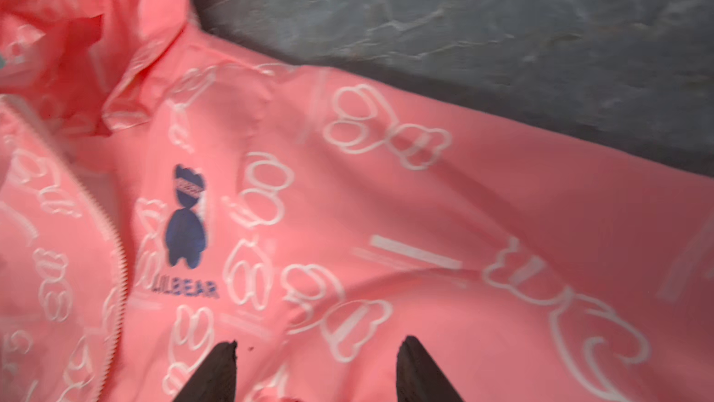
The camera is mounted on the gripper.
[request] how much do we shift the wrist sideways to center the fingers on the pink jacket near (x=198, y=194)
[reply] 8.0 cm left
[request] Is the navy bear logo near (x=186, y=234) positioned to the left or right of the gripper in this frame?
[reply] Left
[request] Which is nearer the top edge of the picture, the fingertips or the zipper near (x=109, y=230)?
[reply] The zipper near (x=109, y=230)
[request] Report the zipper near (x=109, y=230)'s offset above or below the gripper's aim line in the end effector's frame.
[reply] 5.7 cm down
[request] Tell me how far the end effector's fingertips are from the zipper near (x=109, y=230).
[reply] 24.2 cm
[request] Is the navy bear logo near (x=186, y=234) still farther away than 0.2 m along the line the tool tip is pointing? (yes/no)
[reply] No
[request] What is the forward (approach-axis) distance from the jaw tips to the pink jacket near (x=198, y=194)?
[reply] 12.5 cm
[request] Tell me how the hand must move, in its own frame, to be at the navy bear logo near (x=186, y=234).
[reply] 9.2 cm left; 3.6 cm down; 12.1 cm forward
